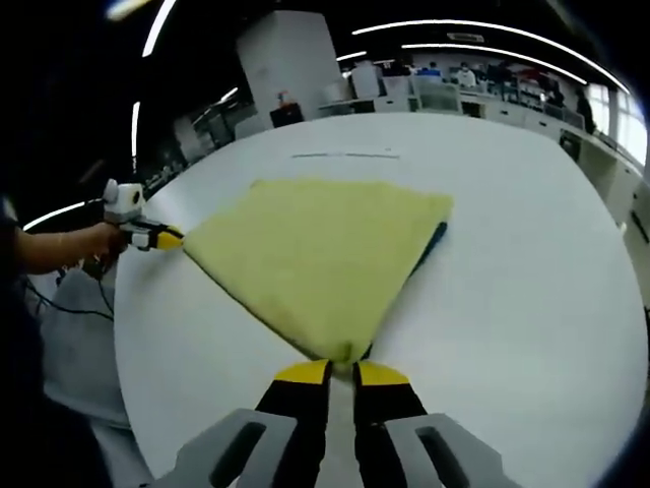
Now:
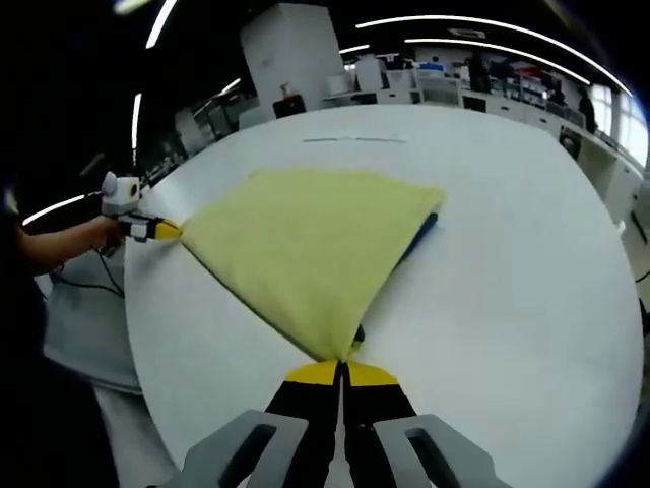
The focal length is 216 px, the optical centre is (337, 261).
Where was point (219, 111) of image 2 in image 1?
[219, 119]
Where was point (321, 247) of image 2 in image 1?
[293, 304]
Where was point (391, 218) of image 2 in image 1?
[377, 265]
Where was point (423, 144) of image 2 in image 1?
[420, 160]
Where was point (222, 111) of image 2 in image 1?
[222, 119]
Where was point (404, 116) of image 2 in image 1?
[404, 124]
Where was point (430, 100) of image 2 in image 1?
[428, 106]
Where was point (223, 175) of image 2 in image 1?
[211, 194]
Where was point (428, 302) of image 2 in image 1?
[412, 379]
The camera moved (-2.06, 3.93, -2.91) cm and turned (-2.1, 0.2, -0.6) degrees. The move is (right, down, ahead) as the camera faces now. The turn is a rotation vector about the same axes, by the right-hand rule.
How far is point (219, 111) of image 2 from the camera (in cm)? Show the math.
Same point in image 1: (219, 119)
Lens distortion: too large to triangulate
Depth by eye ≈ 358.5 cm
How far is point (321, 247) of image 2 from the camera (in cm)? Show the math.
Same point in image 1: (293, 304)
Lens distortion: small
With the camera's turn undone = (293, 304) rotated by (2.1, -0.2, 0.6) degrees = (292, 295)
Shift in y = 295 − 247 = 48 px
Pixels from centre = 295 − 261 = 34 px
Depth = (focal length × move down − pixels from centre × move ahead) ÷ shift = (216 × 3.93 − 34 × (-2.91)) ÷ 48 = (848.88 − (-98.94)) ÷ 48 = 947.82 ÷ 48 = 19.7 cm
